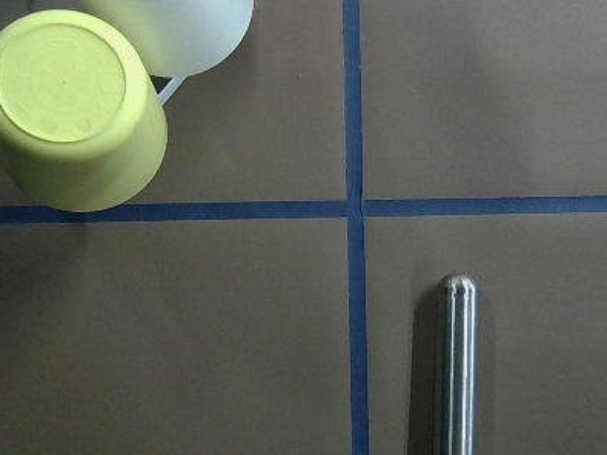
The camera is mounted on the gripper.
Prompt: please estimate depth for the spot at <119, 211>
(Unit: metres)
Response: 0.419 metres.

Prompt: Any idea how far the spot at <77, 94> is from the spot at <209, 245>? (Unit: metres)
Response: 0.167 metres.

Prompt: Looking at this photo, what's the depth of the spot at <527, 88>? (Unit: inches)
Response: 16.3 inches.

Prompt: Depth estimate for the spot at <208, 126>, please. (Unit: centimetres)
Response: 41.9 centimetres.

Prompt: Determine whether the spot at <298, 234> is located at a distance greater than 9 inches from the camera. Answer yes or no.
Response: Yes.

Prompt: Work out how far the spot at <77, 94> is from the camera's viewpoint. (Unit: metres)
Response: 0.262 metres.

